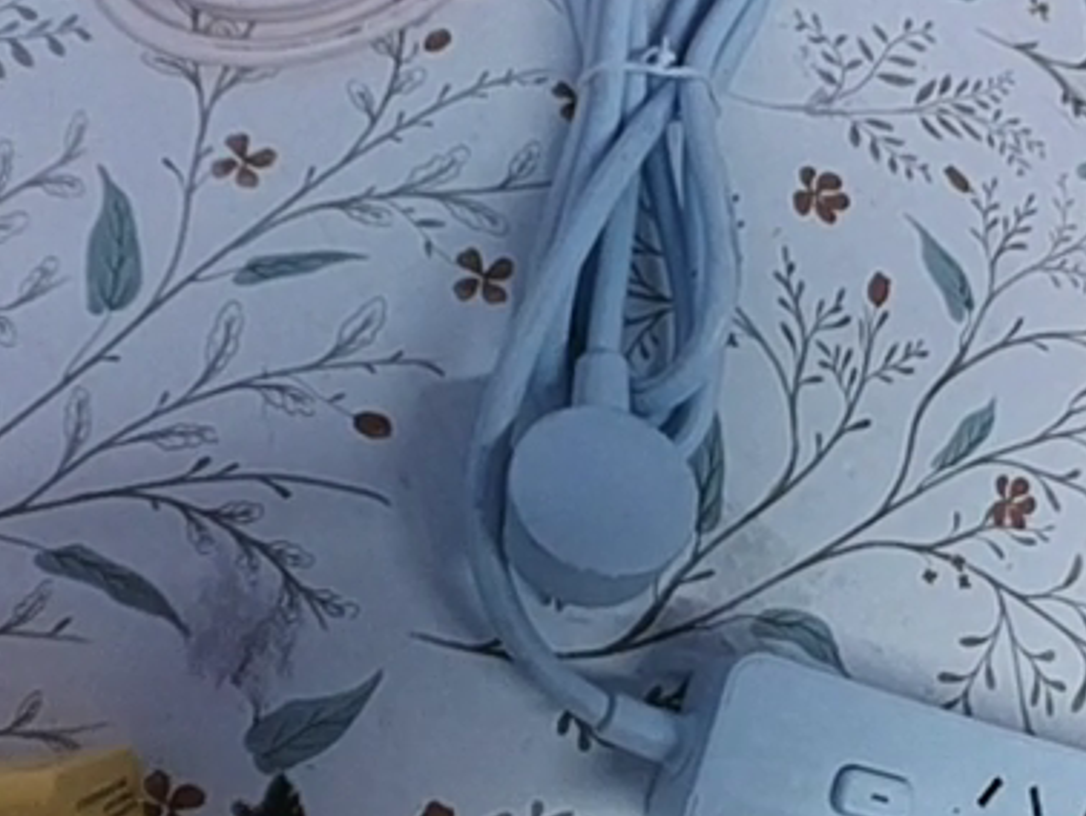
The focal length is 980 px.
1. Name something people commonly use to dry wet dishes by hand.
A dish towel
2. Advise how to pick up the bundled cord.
Grip the whole bundle around its tie and lift gently, without tugging on a single loop.
3. Find the true width of the round plug near [596, 504]. [mm] Format: JSON
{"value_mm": 36}
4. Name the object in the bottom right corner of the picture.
A pale blue power strip
5. Estimate the camera's range to the round plug near [596, 504]. [mm] Format: JSON
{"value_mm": 175}
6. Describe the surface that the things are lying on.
White surface with a leaf-and-flower print
